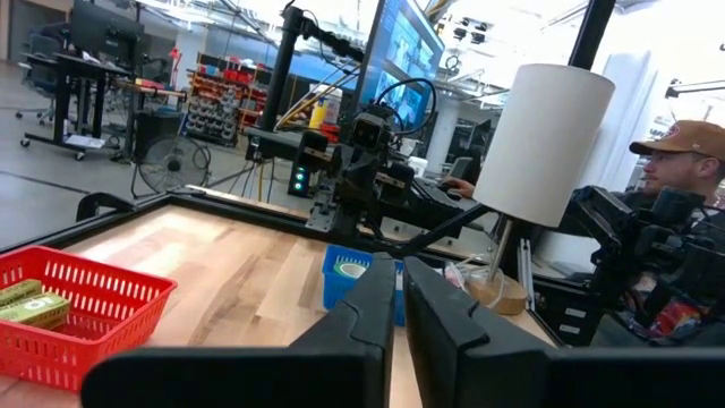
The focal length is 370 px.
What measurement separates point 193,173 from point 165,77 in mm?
1330

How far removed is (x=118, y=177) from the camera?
9.454 ft

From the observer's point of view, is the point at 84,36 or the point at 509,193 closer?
the point at 509,193

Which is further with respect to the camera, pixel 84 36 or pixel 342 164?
pixel 84 36

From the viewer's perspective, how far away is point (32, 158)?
2794 millimetres

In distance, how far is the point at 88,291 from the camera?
0.364 meters

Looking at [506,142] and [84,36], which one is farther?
[84,36]

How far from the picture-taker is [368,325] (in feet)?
0.212

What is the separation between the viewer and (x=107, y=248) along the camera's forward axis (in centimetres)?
49.9

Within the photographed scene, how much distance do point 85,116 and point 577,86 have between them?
156.85 inches

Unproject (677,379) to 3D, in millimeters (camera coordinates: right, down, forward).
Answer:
(30, 17, 35)

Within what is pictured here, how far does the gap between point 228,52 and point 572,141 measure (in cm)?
418.5

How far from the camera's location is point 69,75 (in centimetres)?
305.2

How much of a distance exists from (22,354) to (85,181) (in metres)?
2.957

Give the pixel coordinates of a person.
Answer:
(680,147)

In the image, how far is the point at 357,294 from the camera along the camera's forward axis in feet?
0.257

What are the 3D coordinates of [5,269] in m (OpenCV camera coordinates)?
(-0.335, 0.058, 0.338)

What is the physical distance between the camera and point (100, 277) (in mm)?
365
